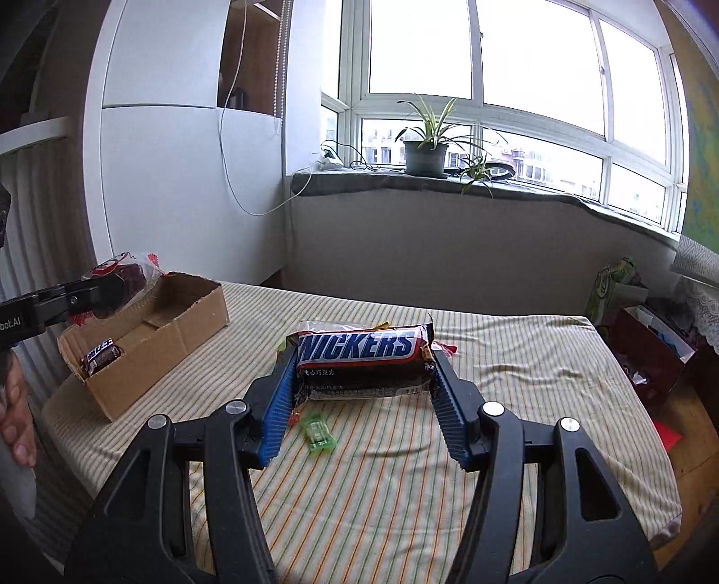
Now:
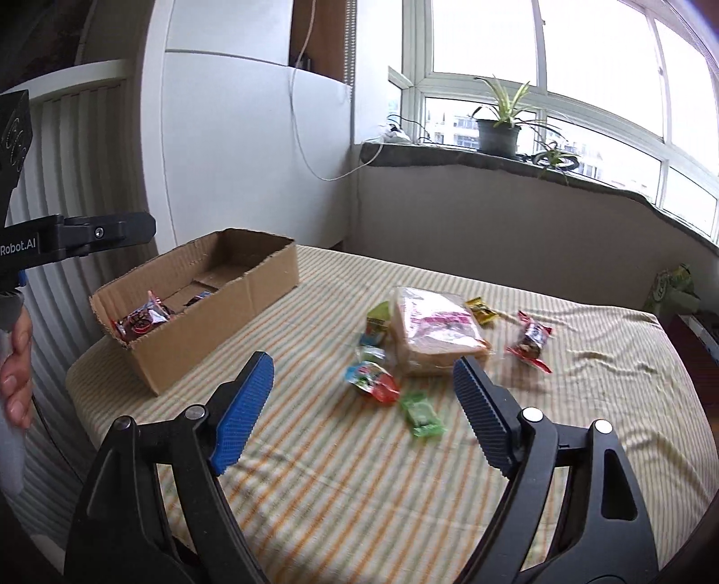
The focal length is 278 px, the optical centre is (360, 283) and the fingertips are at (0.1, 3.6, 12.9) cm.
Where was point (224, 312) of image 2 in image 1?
[160, 353]
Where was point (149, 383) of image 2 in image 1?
[104, 412]
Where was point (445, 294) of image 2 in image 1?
[354, 321]
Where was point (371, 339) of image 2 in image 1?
[282, 368]
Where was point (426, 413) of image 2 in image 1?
[320, 432]
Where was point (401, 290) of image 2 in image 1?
[308, 323]
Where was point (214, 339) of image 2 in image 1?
[153, 375]
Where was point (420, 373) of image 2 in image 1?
[320, 396]
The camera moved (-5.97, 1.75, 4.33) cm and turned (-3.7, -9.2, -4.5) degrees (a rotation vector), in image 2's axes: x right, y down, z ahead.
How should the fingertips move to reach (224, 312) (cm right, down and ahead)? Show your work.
In image 1: (160, 353)
Lens distortion: too large to triangulate
Estimated depth ≈ 25.7 cm
Right of the camera ≈ -13.9 cm
Down from the camera ≈ 3.0 cm
Offset = (right, down, depth) − fingertips = (-13.9, 3.0, 25.7) − (0.1, 3.6, 12.9) = (-14.0, -0.6, 12.8) cm
If I closed now, would that point be between the fingertips? no
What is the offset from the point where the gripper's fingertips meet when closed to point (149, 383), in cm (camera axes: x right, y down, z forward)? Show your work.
In image 1: (104, 412)
Lens distortion: too large to triangulate
Estimated depth ≈ 18.0 cm
Right of the camera ≈ -18.7 cm
Down from the camera ≈ 8.8 cm
Offset = (right, down, depth) − fingertips = (-18.7, 8.8, 18.0) − (0.1, 3.6, 12.9) = (-18.8, 5.2, 5.1) cm
If I closed now, would that point be between the fingertips? no
